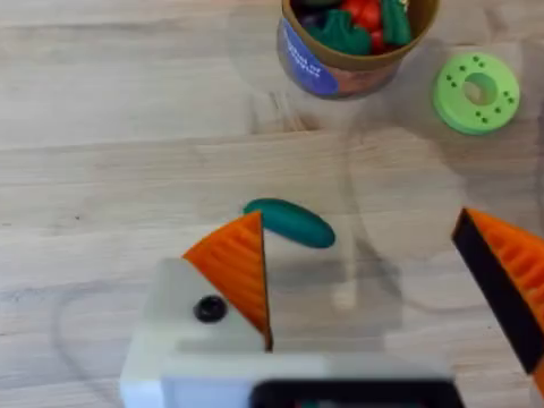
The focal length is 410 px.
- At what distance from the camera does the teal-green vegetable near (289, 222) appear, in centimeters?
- approximately 38.6 cm
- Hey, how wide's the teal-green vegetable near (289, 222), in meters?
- approximately 0.033 m
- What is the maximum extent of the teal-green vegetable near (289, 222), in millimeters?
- approximately 90 mm
